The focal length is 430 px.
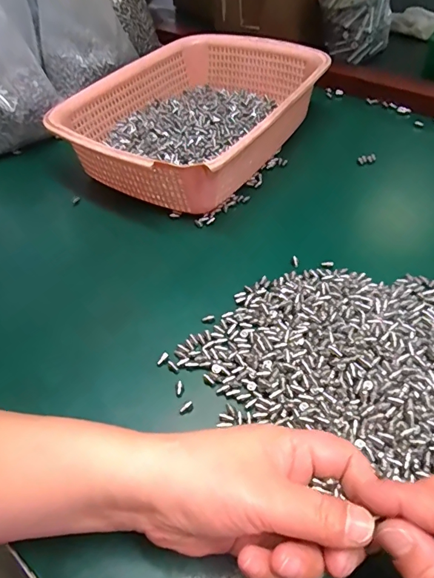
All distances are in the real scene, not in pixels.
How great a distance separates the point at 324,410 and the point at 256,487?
0.326 ft

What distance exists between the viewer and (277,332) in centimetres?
32.5

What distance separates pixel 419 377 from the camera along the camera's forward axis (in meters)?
0.285

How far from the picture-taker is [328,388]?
289 millimetres

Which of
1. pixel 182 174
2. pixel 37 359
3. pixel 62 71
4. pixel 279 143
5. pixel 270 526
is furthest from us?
pixel 37 359

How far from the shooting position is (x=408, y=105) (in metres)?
0.551

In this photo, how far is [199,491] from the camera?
0.639ft

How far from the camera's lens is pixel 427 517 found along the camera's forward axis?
17.8cm

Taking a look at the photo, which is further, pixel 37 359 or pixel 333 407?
pixel 37 359

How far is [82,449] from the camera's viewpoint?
214 millimetres

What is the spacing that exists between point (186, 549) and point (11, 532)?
0.301 ft

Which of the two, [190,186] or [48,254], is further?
[48,254]

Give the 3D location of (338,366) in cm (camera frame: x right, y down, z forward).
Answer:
(8.3, 5.3, 29.7)

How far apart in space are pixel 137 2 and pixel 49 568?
697 millimetres

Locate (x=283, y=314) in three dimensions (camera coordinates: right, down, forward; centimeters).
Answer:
(5.1, 2.0, 33.3)

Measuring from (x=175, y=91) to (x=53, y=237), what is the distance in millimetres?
265

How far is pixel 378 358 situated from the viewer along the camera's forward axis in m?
0.295

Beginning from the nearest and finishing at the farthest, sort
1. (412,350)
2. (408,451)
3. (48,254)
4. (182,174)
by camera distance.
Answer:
(408,451) → (412,350) → (182,174) → (48,254)

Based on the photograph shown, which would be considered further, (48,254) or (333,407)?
(48,254)

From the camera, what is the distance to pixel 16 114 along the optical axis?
481 millimetres

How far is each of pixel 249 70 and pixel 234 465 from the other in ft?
1.733

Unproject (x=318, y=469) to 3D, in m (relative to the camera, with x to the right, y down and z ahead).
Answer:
(0.051, 0.091, 0.219)

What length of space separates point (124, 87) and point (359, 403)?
1.438 ft
